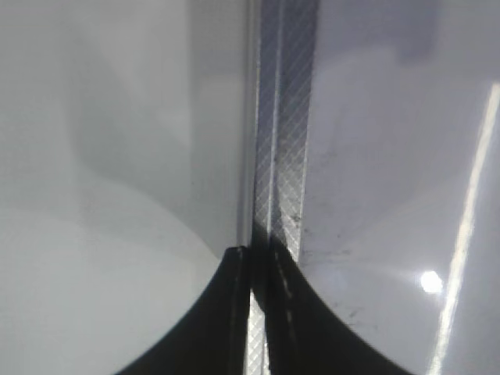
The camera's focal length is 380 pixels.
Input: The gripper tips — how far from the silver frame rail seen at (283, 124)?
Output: About 5.1 centimeters.
